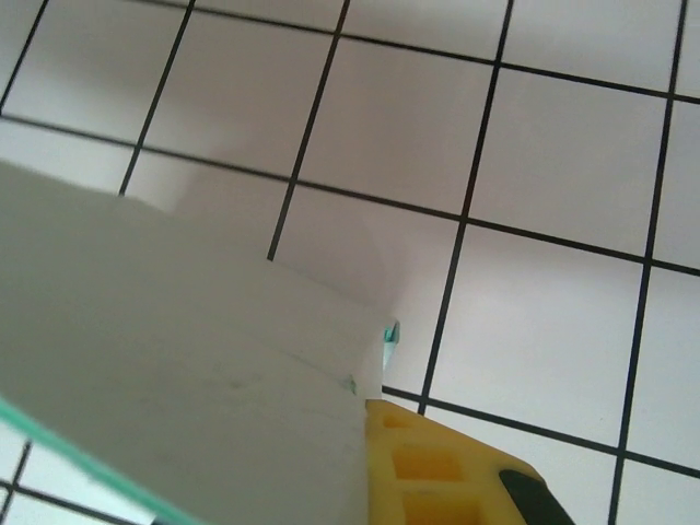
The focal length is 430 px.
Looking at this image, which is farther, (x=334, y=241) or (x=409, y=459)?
(x=334, y=241)

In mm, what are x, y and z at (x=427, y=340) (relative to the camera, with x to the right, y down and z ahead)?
(41, 39, 229)

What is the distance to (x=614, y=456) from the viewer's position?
8.36 inches

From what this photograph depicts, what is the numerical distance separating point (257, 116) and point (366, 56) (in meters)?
0.077

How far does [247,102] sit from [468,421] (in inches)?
8.76

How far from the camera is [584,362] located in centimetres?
22.2

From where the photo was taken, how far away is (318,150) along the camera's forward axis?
0.254 metres

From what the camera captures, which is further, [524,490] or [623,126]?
[623,126]

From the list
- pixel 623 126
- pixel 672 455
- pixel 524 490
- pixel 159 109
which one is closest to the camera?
pixel 524 490

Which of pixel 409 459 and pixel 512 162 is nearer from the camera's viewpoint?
pixel 409 459

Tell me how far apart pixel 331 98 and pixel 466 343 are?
0.163m

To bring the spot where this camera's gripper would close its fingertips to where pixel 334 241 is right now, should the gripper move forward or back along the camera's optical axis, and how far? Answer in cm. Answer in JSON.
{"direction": "forward", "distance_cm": 15.0}

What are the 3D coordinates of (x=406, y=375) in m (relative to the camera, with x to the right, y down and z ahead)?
(0.030, 0.057, 0.227)

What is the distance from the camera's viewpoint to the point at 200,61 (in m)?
0.271

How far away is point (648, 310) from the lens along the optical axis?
8.85 inches

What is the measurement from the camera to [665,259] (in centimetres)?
22.9

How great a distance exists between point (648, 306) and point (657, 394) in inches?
1.75

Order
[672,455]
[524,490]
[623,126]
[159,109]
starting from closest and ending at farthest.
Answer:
[524,490] < [672,455] < [623,126] < [159,109]

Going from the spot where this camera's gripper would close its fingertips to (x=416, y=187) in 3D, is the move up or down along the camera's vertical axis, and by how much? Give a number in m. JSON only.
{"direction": "up", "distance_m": 0.080}

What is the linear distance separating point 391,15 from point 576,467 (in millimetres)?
277

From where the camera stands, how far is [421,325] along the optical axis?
0.231 meters

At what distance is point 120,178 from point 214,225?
68 millimetres

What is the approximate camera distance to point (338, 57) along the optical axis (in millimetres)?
265

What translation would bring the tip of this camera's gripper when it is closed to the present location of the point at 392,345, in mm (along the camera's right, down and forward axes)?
(20, 7, 136)

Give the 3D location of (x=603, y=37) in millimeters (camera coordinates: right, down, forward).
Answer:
(152, -137, 256)

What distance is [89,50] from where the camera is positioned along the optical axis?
27.9 cm

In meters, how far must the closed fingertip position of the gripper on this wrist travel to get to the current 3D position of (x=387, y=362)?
0.137
